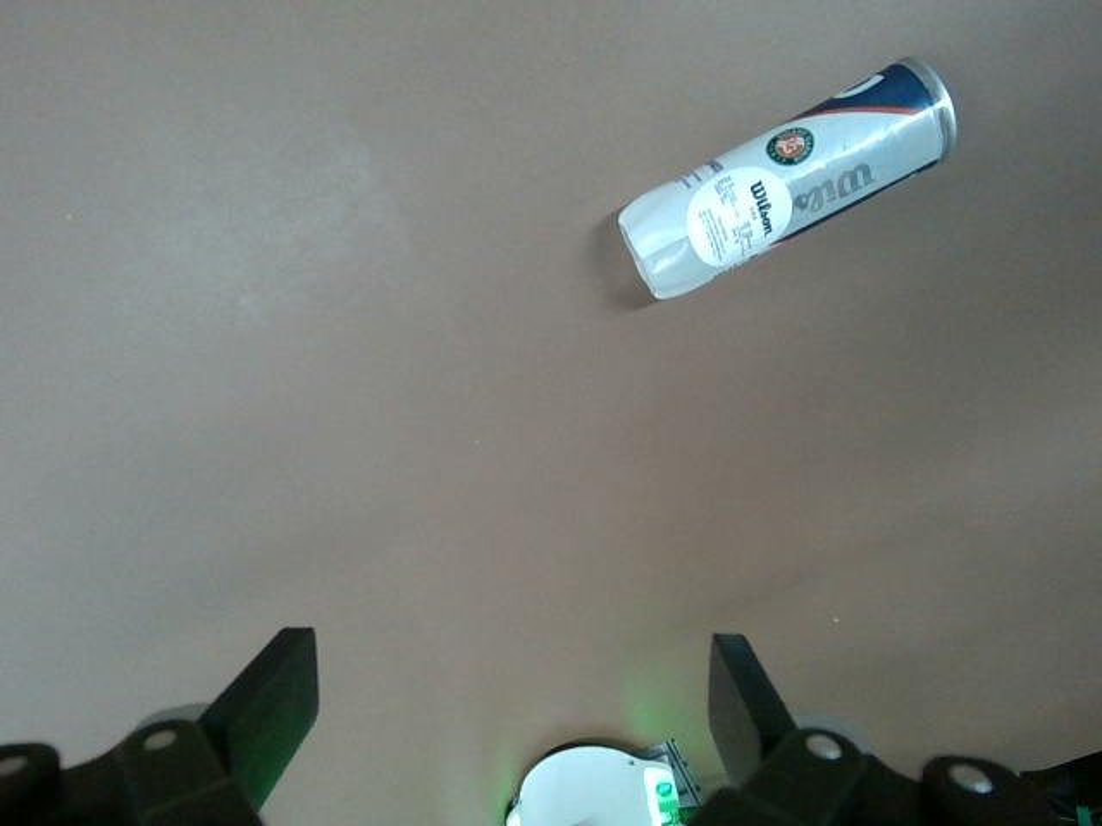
what length is the can
Measure in cm.
~22.0cm

Say the depth of the can. Measure in cm.
~42.7cm

Does a 9cm opening suffice to grasp the can across its width?
yep

